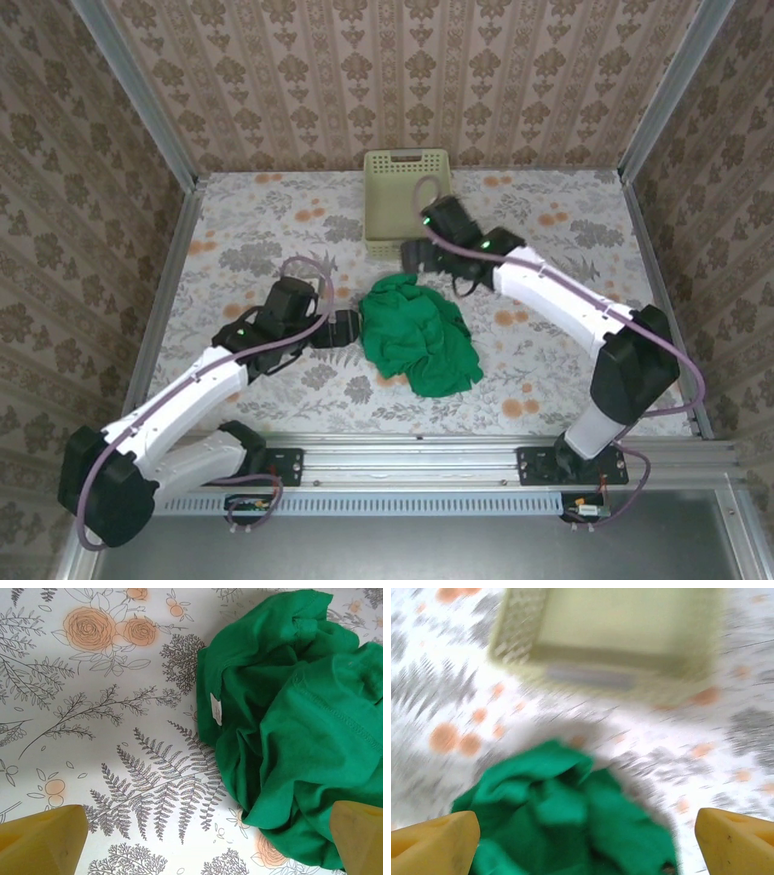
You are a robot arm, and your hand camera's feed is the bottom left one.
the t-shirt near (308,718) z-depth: 137 millimetres
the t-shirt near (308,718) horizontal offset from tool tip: 57 millimetres right
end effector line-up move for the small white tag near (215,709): 7 millimetres right; 0 millimetres up
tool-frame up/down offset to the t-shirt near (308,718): 15 millimetres up
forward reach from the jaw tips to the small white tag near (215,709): 105 millimetres
